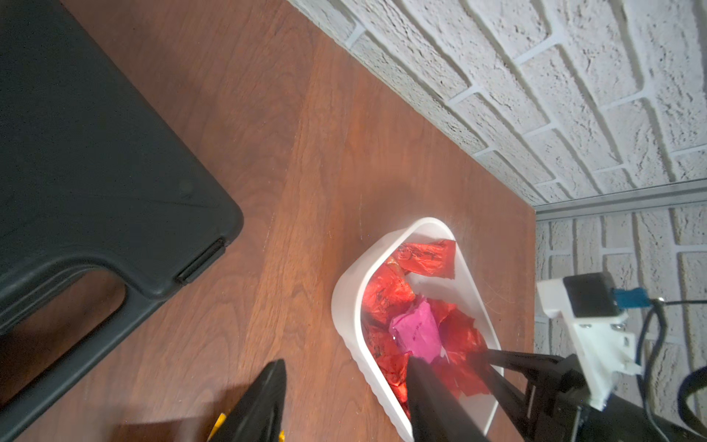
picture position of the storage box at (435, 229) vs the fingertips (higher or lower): higher
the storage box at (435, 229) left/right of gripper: right
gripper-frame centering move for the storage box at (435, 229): right 10.0 cm / down 4.2 cm
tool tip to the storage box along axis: 18.9 cm
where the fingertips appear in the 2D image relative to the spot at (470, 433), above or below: above
